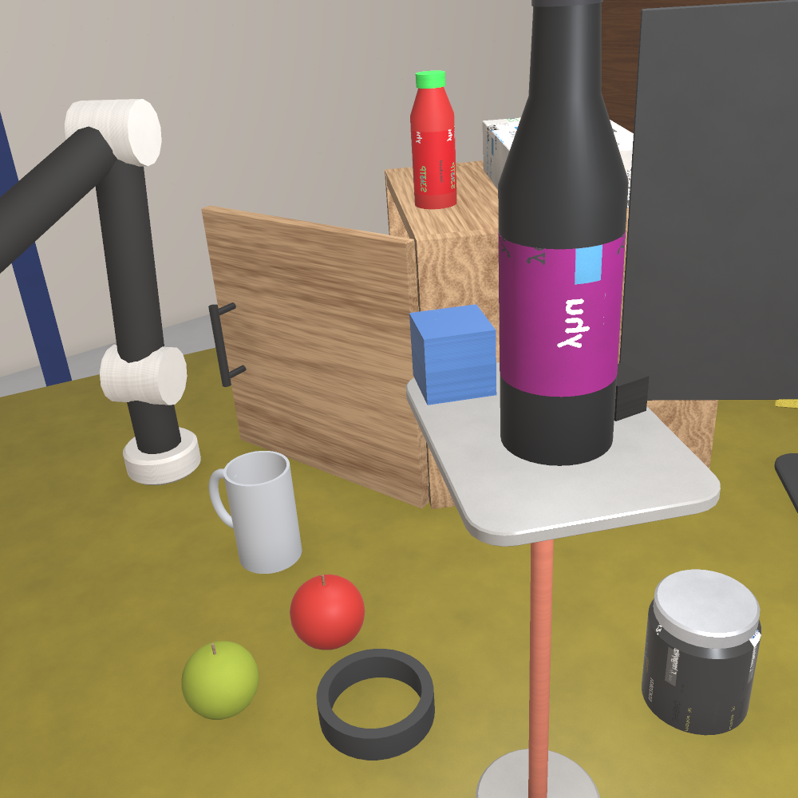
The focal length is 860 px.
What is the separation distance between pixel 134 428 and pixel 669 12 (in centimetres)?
72.2

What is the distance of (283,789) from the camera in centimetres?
64.7

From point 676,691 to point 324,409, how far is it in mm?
495

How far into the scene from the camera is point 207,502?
1.00m

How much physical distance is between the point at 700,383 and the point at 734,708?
1.106 ft

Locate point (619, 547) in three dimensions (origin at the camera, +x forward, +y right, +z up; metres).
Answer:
(0.877, 0.225, -0.152)

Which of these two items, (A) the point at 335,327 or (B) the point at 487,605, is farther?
(A) the point at 335,327

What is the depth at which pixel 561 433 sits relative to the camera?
1.415ft

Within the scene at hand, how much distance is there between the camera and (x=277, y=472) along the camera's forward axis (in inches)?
34.98

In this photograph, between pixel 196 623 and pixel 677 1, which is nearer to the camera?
pixel 196 623

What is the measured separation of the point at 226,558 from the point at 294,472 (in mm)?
170

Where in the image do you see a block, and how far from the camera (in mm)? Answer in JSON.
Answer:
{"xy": [453, 353], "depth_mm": 495}

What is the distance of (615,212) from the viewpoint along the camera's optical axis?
1.270ft

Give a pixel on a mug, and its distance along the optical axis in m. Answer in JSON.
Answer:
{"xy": [260, 510], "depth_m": 0.840}

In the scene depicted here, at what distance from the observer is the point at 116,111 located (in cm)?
89.1

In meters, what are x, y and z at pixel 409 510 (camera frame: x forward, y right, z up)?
(0.959, 0.012, -0.124)

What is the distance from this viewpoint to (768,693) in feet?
2.29

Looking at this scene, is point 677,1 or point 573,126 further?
point 677,1

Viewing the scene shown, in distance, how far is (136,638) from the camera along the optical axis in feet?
2.64
